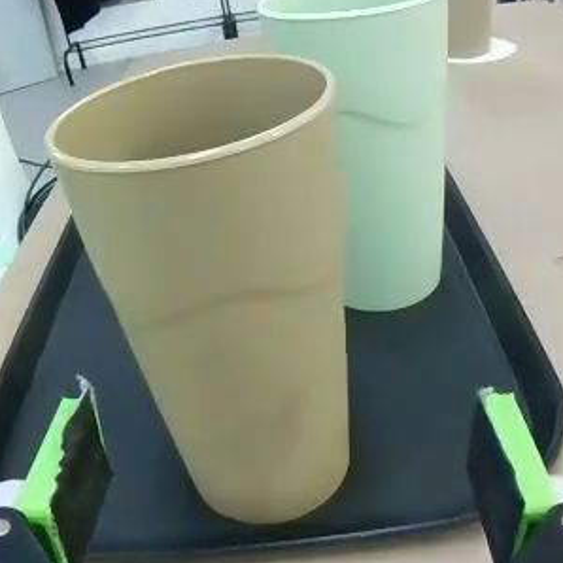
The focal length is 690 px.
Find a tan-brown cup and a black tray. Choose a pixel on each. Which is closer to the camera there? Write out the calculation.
Tan-brown cup: pixel (201, 182), depth ~ 16.2 cm
Black tray: pixel (424, 358), depth ~ 31.3 cm
Depths: 16.2 < 31.3
Closer to the camera: tan-brown cup
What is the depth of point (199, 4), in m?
3.990
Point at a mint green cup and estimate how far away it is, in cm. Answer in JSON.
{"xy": [373, 27], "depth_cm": 26.1}
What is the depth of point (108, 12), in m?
3.956
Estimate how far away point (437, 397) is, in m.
0.289
